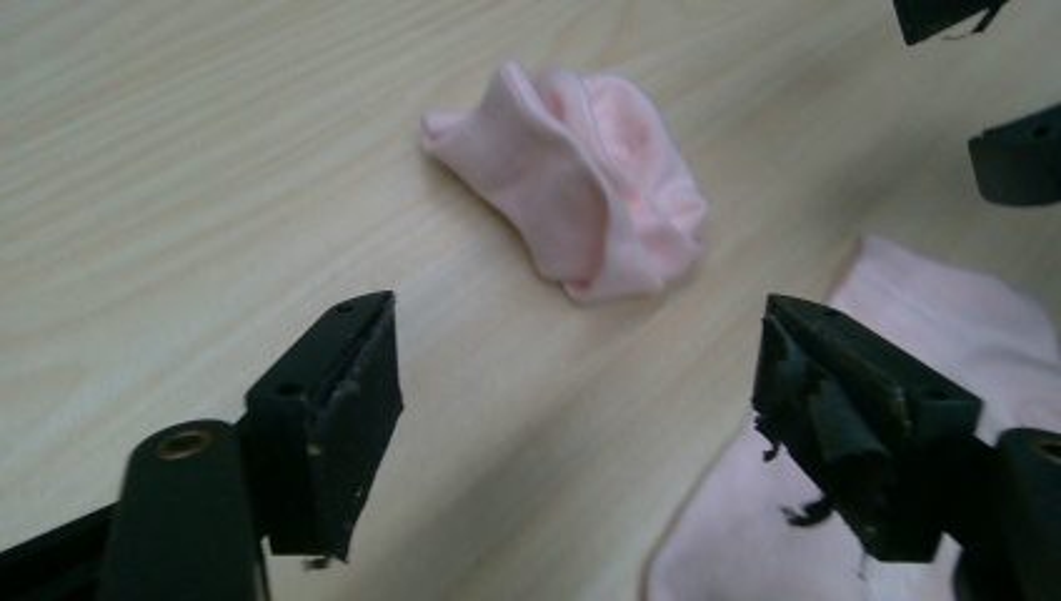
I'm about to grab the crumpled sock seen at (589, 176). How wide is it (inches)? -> about 3.2 in
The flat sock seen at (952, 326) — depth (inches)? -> about 7.1 in
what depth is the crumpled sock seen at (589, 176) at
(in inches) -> about 5.6 in
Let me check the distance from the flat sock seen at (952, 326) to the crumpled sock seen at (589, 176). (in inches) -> about 5.4 in
